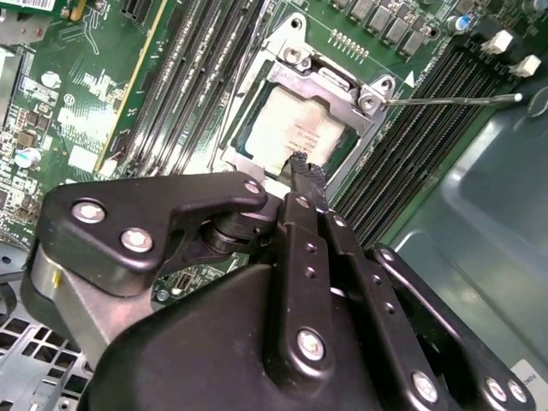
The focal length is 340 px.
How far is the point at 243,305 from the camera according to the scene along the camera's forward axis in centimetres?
7.3

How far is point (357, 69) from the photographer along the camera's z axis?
173mm

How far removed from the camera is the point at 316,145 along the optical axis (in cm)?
18.1

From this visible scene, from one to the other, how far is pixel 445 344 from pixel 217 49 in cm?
15.3

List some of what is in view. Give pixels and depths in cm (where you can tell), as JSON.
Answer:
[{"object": "cpu cover", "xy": [330, 80], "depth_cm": 16.3}, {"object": "locking lever", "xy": [453, 100]}]

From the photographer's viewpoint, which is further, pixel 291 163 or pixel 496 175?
pixel 496 175

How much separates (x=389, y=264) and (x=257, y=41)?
4.72 inches

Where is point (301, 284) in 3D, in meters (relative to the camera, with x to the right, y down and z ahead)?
(0.007, 0.018, 0.077)

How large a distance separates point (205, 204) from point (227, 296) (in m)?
0.030

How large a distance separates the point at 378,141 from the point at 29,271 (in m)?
0.168

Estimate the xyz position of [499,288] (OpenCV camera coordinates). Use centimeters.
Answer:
(9.6, 3.6, 14.2)

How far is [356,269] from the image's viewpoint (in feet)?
0.313

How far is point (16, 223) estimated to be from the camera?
0.651ft

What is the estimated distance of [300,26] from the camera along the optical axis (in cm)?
16.3

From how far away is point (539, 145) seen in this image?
0.159 m

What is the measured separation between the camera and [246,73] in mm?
169

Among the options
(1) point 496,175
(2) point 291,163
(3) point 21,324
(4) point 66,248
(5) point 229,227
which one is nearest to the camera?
(4) point 66,248

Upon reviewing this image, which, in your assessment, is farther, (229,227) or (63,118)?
(63,118)
